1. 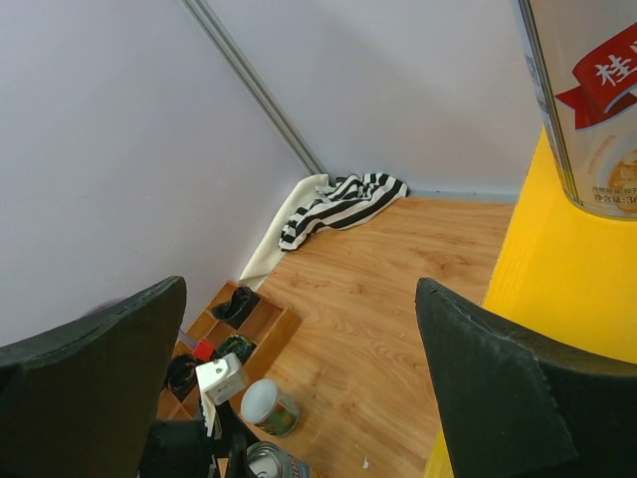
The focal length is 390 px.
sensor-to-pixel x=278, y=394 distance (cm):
59
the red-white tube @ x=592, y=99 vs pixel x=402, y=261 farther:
pixel x=402, y=261
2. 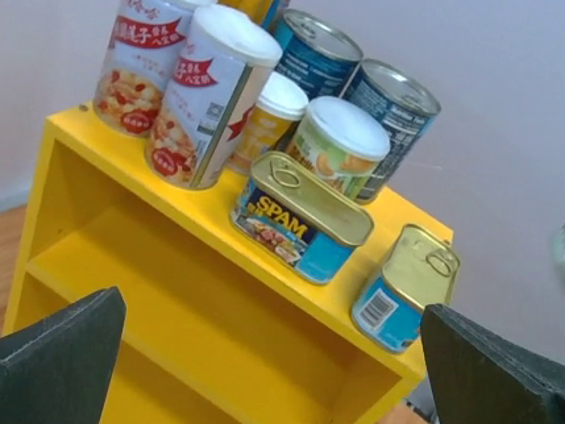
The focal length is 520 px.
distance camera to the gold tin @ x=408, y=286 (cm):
36
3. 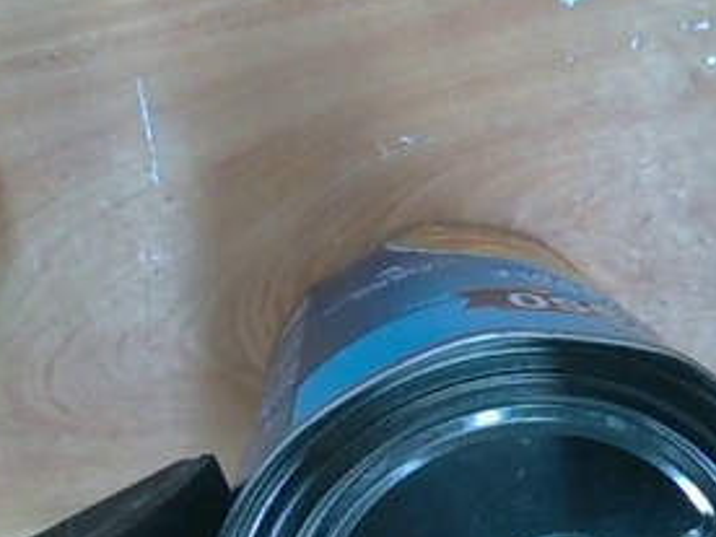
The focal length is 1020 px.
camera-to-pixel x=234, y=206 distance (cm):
23
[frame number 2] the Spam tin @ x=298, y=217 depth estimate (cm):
37
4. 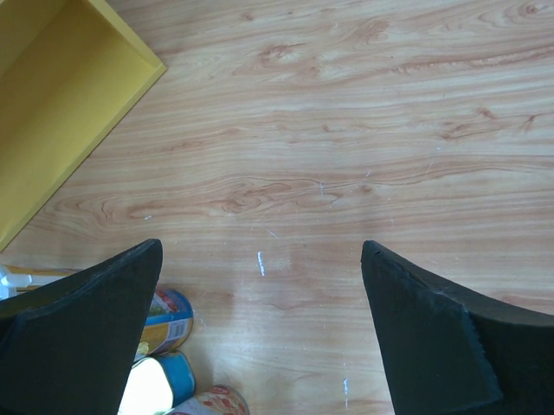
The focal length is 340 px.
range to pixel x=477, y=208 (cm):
32
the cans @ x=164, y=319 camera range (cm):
31
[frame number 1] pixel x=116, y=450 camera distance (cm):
10
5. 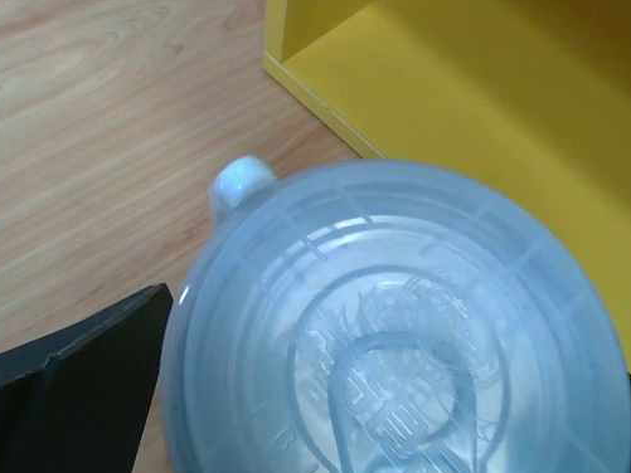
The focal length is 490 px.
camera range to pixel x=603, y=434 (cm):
7
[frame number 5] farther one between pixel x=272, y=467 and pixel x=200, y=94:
pixel x=200, y=94
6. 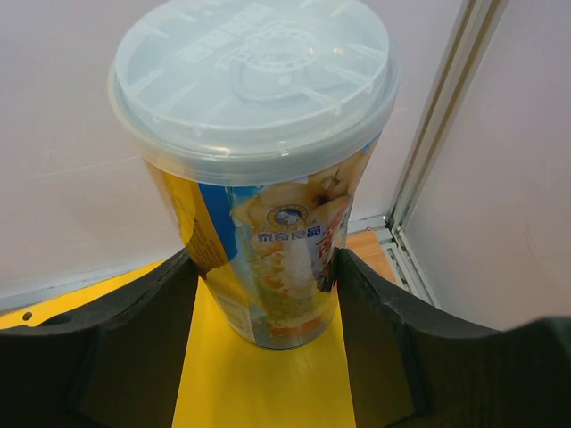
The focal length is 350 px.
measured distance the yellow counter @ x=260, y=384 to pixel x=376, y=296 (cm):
10
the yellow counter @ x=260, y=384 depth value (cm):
17
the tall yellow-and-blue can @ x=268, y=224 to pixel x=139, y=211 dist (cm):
47
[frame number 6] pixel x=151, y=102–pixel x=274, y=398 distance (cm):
15
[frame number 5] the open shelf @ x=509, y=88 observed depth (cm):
26
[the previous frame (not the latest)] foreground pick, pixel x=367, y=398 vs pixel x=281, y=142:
pixel x=367, y=398
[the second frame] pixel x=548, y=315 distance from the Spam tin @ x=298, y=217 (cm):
56
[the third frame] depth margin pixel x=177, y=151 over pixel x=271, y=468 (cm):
10
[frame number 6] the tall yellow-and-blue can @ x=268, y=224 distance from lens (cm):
7
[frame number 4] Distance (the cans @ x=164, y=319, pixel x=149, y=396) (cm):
7
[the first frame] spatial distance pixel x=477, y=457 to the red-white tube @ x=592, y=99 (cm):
12
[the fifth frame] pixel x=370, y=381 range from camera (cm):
7
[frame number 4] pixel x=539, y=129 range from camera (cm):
32
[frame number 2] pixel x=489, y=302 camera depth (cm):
78
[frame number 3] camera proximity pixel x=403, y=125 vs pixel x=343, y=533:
pixel x=343, y=533
